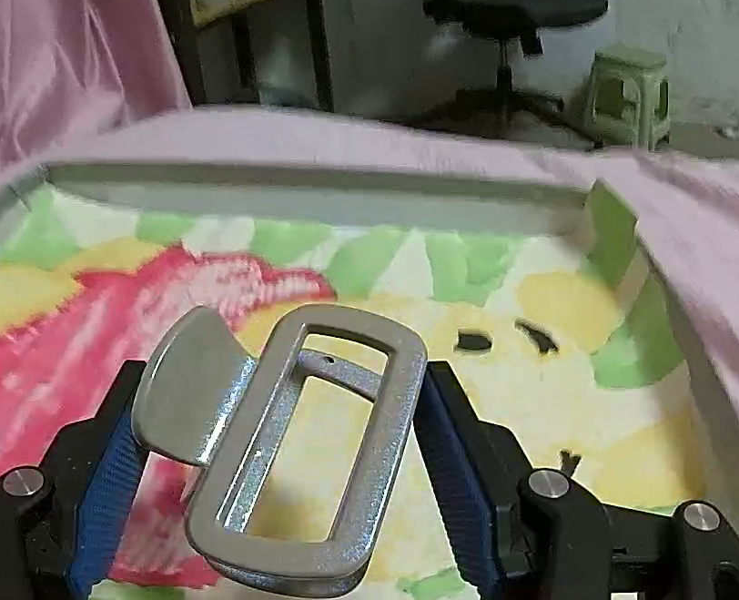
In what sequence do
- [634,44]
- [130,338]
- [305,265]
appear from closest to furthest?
[130,338] < [305,265] < [634,44]

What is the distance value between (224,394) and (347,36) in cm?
201.5

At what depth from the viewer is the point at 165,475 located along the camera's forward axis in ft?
0.594

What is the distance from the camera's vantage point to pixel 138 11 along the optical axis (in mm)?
767

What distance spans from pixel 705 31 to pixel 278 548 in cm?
224.7

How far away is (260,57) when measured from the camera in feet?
6.427

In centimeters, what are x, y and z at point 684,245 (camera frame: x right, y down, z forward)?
(19.9, -2.7, 30.9)

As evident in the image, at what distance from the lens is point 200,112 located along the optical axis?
0.495 metres

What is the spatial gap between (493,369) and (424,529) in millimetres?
82

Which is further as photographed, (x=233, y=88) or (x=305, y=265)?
(x=233, y=88)

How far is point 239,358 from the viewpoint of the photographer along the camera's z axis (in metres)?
0.120

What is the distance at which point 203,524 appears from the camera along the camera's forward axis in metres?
0.087

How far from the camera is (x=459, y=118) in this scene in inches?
73.38

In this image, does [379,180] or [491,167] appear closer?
[379,180]

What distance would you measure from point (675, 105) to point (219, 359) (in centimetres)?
221.9

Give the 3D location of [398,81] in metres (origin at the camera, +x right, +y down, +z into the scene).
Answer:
(0.122, -0.797, 1.954)

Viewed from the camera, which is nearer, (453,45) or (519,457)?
(519,457)

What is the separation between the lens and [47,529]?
65 millimetres

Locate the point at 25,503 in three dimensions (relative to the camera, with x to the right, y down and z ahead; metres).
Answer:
(-0.047, 0.031, 0.065)

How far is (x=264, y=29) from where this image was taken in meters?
1.892

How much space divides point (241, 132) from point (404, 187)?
0.200 meters

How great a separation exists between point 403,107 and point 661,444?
1.972 metres

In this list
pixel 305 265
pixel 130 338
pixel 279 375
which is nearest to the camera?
pixel 279 375
